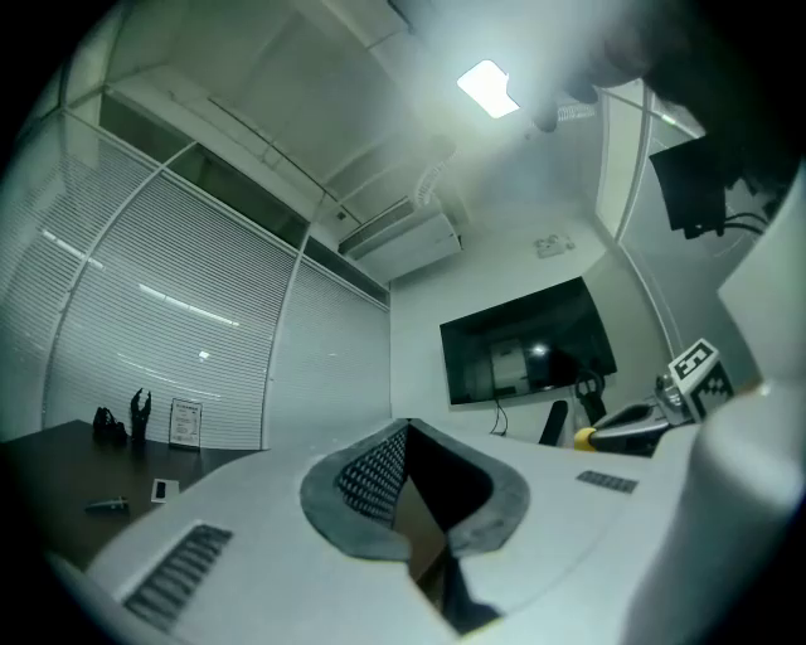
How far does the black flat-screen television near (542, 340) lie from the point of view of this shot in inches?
47.9
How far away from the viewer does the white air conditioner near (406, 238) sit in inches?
73.7
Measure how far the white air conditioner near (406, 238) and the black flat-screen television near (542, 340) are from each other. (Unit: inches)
61.4
